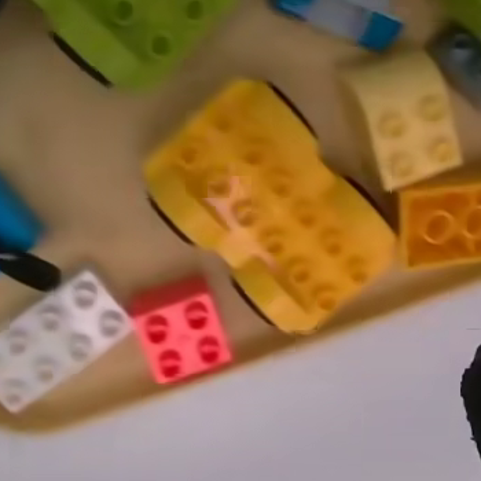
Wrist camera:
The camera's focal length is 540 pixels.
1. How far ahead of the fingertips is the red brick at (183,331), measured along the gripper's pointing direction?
92 mm
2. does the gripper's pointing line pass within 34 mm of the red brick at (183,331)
no
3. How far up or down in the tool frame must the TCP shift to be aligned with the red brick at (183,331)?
down: 72 mm
